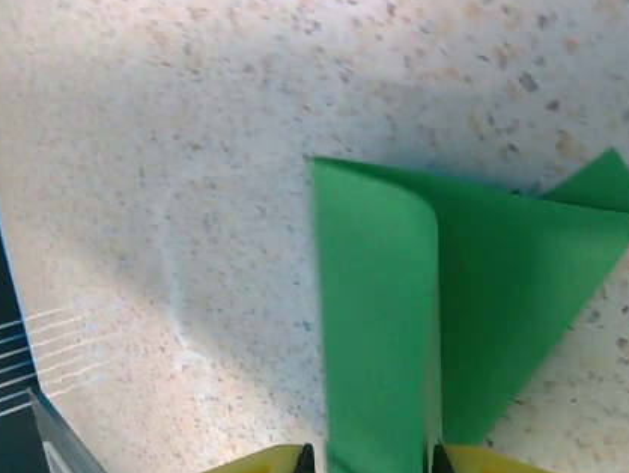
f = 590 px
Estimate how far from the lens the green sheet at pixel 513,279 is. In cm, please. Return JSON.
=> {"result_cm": 13.4}
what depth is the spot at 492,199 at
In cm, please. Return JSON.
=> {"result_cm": 13.1}
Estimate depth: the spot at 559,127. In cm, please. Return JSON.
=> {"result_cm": 12.1}
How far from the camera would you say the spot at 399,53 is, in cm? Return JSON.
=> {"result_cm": 15.2}
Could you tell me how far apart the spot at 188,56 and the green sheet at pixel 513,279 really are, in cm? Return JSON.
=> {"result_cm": 16.4}
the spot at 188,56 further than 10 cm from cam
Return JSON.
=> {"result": true}
